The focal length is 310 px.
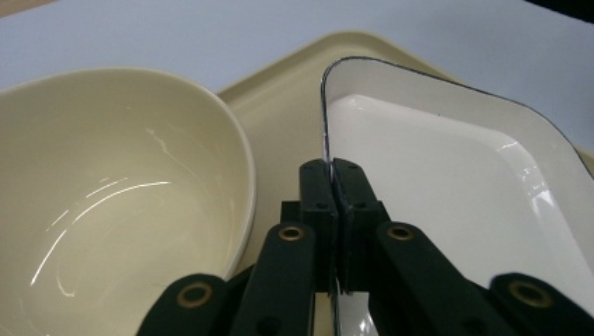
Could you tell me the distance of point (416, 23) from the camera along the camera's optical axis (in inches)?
11.14

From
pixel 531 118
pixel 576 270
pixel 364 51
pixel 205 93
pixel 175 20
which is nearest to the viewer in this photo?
pixel 205 93

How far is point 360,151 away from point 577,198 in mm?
120

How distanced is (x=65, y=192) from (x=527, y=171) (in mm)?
261

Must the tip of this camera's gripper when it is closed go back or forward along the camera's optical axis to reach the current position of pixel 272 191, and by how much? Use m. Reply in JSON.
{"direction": "forward", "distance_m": 0.056}

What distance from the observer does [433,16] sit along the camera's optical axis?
0.955 feet

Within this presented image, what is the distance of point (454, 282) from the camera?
0.06 meters

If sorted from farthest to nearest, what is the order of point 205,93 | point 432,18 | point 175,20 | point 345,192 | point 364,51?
point 432,18, point 175,20, point 364,51, point 205,93, point 345,192

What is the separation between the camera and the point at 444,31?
0.28 m

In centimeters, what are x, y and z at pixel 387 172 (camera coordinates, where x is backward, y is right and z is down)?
(-17.9, 5.3, 0.3)

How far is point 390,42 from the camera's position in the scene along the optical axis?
0.24m

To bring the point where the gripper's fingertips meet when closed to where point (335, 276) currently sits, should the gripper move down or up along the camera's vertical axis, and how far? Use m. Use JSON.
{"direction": "down", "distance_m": 0.023}

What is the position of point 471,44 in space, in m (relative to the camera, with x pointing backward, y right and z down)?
(-0.266, 0.153, -0.110)

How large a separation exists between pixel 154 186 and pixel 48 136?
0.05m

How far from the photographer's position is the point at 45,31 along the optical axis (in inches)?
9.89

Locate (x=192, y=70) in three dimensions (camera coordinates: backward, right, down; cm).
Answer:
(-22.9, -7.9, -7.4)

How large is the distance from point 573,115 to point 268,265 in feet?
0.85

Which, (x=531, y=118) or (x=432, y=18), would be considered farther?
(x=432, y=18)

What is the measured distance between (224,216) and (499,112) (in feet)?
0.60

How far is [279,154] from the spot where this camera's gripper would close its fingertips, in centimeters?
7.5

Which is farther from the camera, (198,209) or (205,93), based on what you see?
(198,209)

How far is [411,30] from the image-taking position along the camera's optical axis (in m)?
0.28

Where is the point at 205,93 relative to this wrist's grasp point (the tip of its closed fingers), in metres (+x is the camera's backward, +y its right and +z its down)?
(-0.006, -0.046, -0.037)

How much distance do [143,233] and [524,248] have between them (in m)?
0.19

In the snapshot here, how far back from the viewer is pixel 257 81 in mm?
213

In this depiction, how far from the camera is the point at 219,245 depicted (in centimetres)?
15.1

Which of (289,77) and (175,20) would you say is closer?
(289,77)
